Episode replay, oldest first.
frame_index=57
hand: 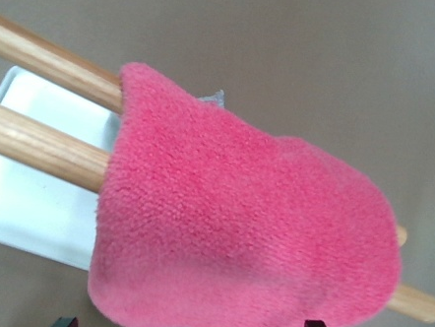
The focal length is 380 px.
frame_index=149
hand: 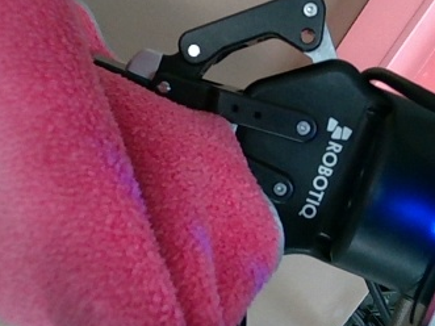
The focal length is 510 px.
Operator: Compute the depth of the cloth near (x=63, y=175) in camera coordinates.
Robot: 0.123 m
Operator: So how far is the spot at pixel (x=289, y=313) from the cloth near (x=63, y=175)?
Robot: 1.158 m
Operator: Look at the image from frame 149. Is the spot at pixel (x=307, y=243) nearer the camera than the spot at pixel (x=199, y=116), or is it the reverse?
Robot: the spot at pixel (x=199, y=116)
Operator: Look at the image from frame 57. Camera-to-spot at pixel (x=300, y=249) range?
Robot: 0.147 m
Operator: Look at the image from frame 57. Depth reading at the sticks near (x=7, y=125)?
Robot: 0.118 m
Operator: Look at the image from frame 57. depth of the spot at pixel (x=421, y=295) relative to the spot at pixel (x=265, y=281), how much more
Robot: 0.031 m
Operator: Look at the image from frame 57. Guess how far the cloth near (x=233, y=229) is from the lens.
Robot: 0.136 m
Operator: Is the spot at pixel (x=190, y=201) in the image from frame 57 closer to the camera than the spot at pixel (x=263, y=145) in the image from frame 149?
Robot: yes
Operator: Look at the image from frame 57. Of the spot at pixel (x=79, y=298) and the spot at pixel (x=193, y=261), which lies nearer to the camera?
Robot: the spot at pixel (x=193, y=261)
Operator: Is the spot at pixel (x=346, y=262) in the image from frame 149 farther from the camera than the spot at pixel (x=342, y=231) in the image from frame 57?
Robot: yes
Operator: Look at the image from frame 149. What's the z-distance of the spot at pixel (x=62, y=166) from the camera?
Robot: 0.123 m
